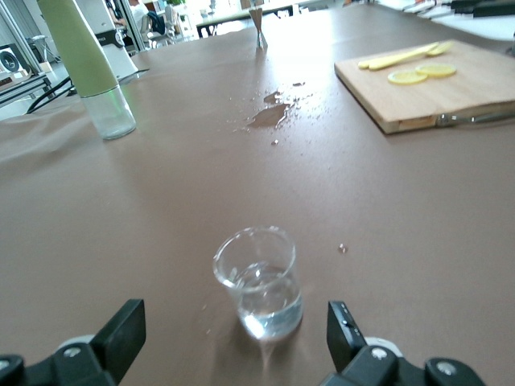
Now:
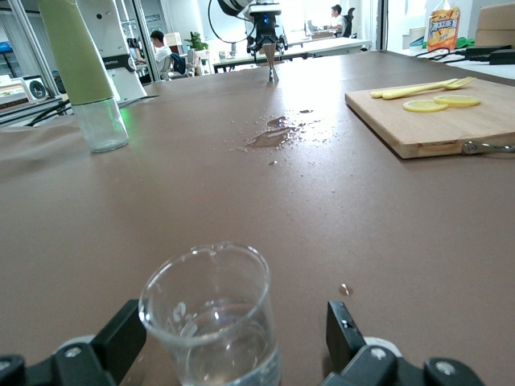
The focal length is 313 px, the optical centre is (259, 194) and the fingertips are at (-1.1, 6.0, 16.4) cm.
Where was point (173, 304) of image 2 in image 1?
[230, 268]
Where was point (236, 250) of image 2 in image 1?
[266, 231]
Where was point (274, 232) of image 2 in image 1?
[284, 208]
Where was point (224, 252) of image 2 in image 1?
[258, 232]
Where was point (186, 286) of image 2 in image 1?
[236, 257]
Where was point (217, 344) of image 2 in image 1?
[258, 293]
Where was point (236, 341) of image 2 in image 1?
[272, 290]
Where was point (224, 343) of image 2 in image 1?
[262, 293]
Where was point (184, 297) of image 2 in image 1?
[236, 264]
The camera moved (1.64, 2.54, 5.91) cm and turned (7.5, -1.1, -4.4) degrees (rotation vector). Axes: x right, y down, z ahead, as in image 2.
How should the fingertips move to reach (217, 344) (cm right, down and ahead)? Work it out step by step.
Match in image 1: (258, 293)
Lens distortion: small
Corrected for the turn = (258, 293) rotated by (-7.5, 1.1, 4.4) degrees = (254, 340)
Shift in x = 254 - 217 = 37 px
Pixels from centre = 254 - 259 = -5 px
Depth = (focal length * move right - pixels from centre * move ahead) / shift = (313 * 1.64 - (-5) * 5.91) / 37 = (513.32 - (-29.55)) / 37 = 542.87 / 37 = 14.7 cm
Right of the camera = (x - centre x) * depth / focal length = (217 - 259) * 14.7 / 313 = -2.0 cm
Down from the camera = (y - centre y) * depth / focal length = (344 - 194) * 14.7 / 313 = 7.0 cm
Offset = (right, down, depth) - fingertips = (-2.0, 7.0, 14.7) - (-1.1, 6.0, 16.4) = (-0.9, 1.0, -1.7) cm
Would the fingertips close on that exact spot? yes
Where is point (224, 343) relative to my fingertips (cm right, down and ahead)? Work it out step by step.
Match in image 1: (262, 293)
Lens distortion: small
Corrected for the turn = (262, 293) rotated by (-7.5, 1.1, 4.4) degrees = (259, 340)
Shift in x = 259 - 224 = 35 px
Pixels from centre = 259 - 259 = 0 px
Depth = (focal length * move right - pixels from centre * move ahead) / shift = (313 * 1.64 - 0 * 5.91) / 35 = (513.32 - 0) / 35 = 513.32 / 35 = 14.7 cm
Right of the camera = (x - centre x) * depth / focal length = (224 - 259) * 14.7 / 313 = -1.6 cm
Down from the camera = (y - centre y) * depth / focal length = (343 - 194) * 14.7 / 313 = 7.0 cm
Offset = (right, down, depth) - fingertips = (-1.6, 7.0, 14.7) - (-1.1, 6.0, 16.4) = (-0.5, 1.0, -1.7) cm
Would the fingertips close on that exact spot? yes
